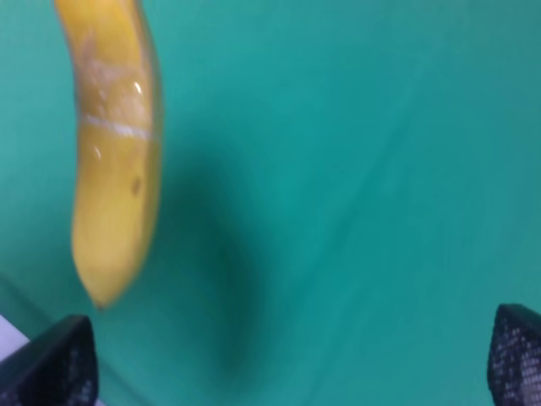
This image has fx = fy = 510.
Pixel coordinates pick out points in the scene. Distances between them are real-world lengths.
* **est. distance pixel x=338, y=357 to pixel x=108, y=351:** 18.2 centimetres
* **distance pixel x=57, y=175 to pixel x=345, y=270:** 24.5 centimetres
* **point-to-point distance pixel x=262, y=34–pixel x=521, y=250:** 28.3 centimetres
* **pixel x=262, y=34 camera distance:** 43.8 centimetres
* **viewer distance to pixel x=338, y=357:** 41.6 centimetres
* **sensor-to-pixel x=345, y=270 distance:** 42.3 centimetres
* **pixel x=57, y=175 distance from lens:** 41.6 centimetres
